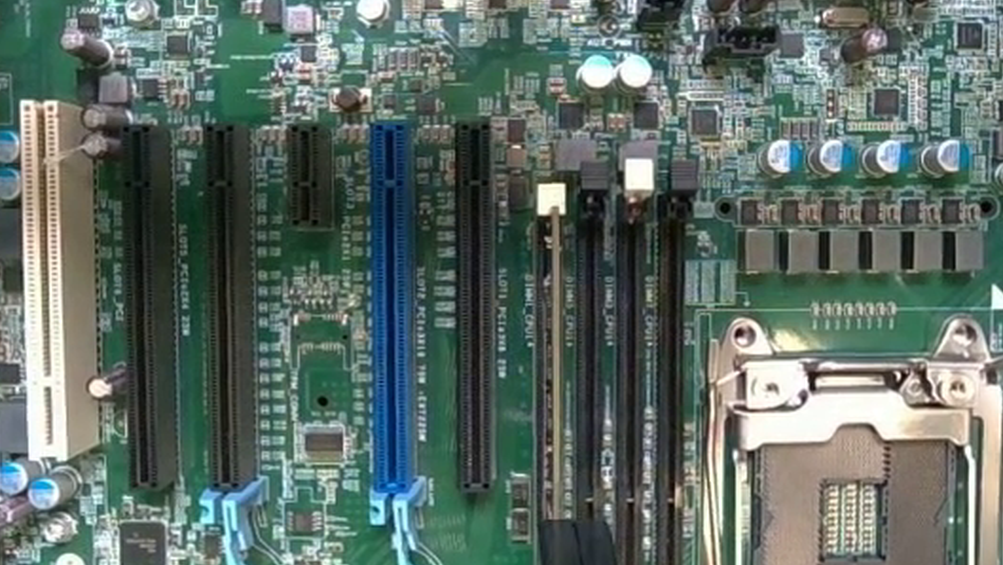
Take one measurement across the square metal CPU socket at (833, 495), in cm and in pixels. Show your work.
Real size ~ 7.2 cm
Opposite edges: (721, 494), (1002, 497)
Size in pixels = sqrt((1002 - 721)**2 + (497 - 494)**2) = 281 px
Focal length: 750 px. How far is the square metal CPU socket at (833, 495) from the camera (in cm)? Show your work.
Depth = focal length * real size / size in pixels = 750 * 7.2 / 281 = 19.2 cm
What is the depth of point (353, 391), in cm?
19.1
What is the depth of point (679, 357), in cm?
18.7
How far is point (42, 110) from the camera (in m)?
0.17
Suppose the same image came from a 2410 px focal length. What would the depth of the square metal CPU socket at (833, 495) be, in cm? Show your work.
Depth = focal length * real size / size in pixels = 2410 * 7.2 / 281 = 61.8 cm
